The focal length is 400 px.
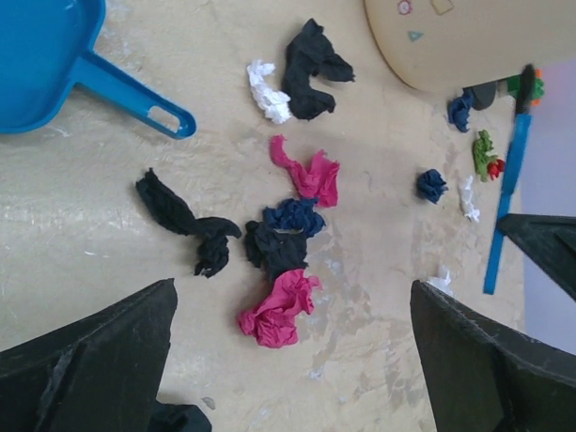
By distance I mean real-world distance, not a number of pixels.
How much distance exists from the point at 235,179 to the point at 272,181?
0.037 meters

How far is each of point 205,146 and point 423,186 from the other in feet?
0.959

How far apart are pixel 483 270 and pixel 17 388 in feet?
2.172

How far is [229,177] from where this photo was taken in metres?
0.324

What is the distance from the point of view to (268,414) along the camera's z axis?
33.4cm

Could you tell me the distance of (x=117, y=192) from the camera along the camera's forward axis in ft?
0.880

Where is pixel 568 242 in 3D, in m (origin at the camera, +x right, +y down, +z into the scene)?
(0.192, 0.018, 0.262)

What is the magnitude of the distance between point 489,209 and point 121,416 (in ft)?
2.185

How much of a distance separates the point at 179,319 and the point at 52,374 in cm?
21.7

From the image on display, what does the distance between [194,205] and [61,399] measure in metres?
0.228

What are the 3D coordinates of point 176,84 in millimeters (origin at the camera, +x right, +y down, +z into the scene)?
(-81, -95, 299)

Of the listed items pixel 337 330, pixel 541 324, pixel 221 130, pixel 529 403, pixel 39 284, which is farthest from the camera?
pixel 541 324

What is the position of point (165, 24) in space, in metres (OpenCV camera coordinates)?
(-0.087, -0.138, 0.298)

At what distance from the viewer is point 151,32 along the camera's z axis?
0.952 feet

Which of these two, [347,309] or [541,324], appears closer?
[347,309]

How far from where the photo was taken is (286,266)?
1.086ft

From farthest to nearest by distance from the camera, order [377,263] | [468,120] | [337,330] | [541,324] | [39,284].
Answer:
1. [541,324]
2. [468,120]
3. [377,263]
4. [337,330]
5. [39,284]

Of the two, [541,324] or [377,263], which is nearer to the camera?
[377,263]

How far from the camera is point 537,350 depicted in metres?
0.082

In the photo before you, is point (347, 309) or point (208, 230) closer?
point (208, 230)

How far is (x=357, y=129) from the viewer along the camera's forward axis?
0.433 meters

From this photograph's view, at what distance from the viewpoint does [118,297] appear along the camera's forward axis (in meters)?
0.264

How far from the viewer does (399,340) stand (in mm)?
461
